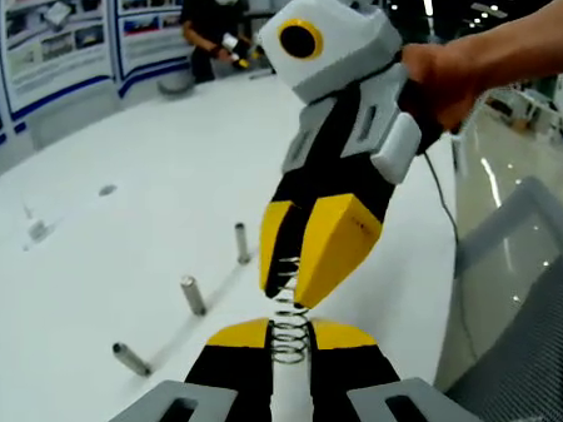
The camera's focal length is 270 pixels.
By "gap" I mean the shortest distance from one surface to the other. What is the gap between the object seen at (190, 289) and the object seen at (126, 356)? Approx. 7.7 cm
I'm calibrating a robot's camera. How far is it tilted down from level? Approx. 39 degrees
